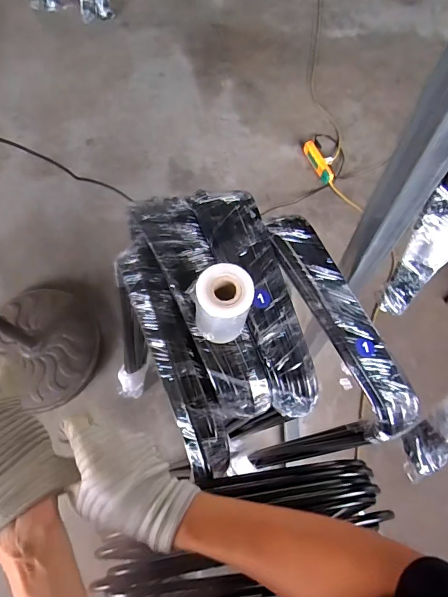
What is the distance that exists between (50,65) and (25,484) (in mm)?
1770

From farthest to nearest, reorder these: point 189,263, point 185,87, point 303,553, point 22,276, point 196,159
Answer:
point 185,87
point 196,159
point 22,276
point 189,263
point 303,553

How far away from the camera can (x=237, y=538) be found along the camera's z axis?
32.0cm

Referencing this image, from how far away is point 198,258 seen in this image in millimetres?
548

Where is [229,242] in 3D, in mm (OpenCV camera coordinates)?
(8, -76, 550)

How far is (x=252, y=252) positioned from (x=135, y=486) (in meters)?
0.32

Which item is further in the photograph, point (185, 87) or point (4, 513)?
point (185, 87)

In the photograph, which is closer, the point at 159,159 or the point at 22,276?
the point at 22,276

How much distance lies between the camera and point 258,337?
0.50 m

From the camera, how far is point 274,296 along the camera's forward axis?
1.690ft

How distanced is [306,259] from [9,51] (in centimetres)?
222.9

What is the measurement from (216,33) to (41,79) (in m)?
0.84

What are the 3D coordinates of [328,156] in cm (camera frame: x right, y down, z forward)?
(41.6, -56.7, 162.0)

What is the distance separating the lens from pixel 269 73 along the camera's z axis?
1.83 m

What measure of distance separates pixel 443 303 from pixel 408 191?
1203 millimetres

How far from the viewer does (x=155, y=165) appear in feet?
5.42

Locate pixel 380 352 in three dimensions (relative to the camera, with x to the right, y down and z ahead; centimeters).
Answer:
(19.6, 6.8, 51.0)

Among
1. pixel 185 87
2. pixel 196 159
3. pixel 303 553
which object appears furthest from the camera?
pixel 185 87

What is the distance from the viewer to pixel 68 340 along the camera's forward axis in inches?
52.36

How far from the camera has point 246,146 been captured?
1.74 m

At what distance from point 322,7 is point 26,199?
1.75 m

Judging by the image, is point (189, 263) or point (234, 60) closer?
point (189, 263)

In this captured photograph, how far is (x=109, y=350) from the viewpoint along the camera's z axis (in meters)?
1.37
